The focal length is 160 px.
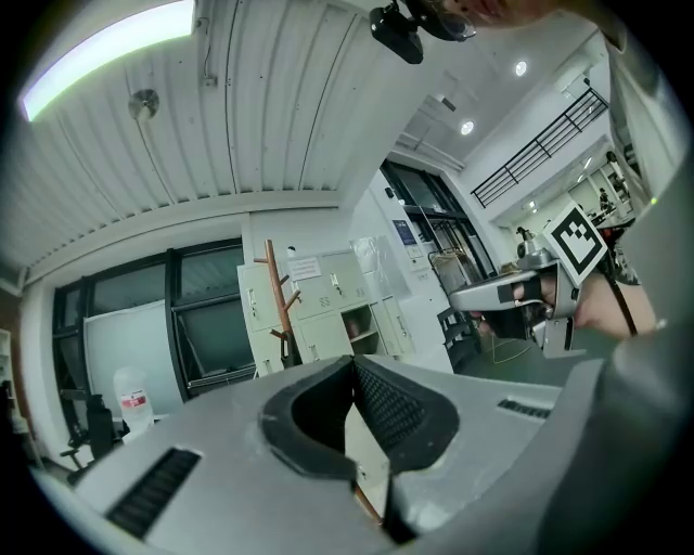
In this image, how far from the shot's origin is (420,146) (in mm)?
4046

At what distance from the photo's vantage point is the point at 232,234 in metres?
1.69

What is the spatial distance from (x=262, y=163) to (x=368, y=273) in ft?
4.99

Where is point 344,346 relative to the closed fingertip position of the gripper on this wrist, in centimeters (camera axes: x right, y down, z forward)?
(-3.5, 42.6, 95.1)

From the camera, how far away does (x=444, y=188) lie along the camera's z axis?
493.7cm

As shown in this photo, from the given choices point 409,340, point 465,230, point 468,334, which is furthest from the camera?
point 465,230

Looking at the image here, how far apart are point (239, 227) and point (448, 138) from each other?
6.49 m

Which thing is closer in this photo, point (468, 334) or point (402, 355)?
point (402, 355)

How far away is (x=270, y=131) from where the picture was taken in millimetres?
1080

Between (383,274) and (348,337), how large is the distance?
64.4 cm

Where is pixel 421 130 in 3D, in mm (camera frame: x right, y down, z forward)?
(2120, -4239, 3594)

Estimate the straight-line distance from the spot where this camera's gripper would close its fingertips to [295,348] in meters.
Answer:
0.49

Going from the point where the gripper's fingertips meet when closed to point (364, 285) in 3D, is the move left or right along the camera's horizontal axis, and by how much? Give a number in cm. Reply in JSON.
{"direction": "right", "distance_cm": 12.4}

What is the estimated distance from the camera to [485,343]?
65.42 inches

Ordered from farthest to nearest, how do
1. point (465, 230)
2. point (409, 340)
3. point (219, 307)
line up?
point (465, 230) → point (219, 307) → point (409, 340)

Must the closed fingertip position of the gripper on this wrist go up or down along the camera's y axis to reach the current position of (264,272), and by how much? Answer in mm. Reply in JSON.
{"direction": "up", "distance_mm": 76}

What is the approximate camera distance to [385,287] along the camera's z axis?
55.13 inches

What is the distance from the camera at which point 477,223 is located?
438.0 centimetres

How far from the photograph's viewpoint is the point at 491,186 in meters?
4.34

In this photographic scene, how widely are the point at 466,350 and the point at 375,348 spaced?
4.057ft

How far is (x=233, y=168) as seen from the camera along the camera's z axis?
1.24 metres

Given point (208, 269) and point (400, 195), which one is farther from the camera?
point (400, 195)

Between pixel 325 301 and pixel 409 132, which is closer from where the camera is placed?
pixel 325 301

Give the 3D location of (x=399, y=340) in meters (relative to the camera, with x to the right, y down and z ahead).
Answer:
(0.353, 0.448, 1.057)

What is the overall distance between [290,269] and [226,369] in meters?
1.39

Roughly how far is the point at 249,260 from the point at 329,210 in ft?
3.85

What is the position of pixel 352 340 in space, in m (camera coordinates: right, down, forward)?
(0.035, 0.488, 1.179)
